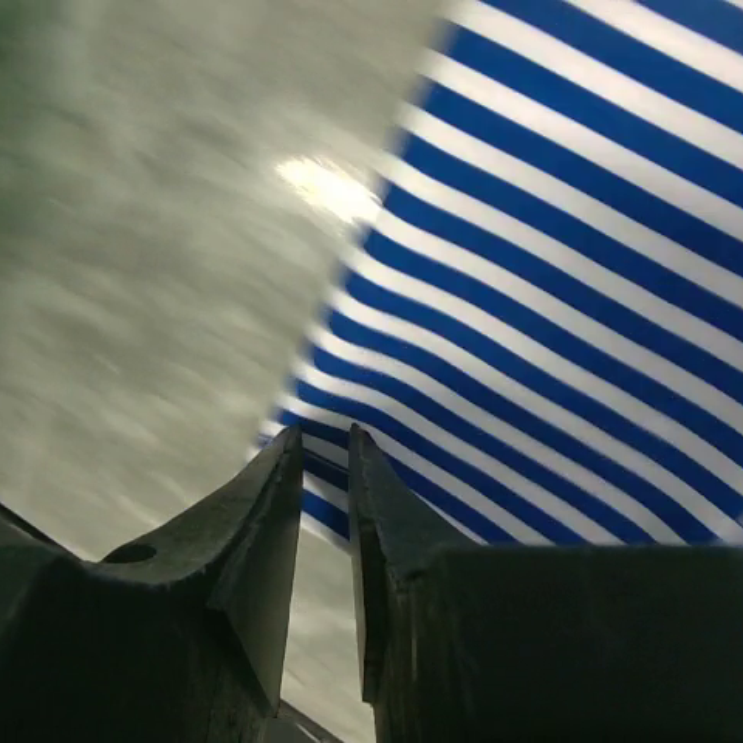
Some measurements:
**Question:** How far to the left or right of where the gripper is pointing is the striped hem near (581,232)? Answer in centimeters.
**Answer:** right 5.1cm

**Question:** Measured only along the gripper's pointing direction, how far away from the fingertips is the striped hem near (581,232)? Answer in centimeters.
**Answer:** about 1.5cm

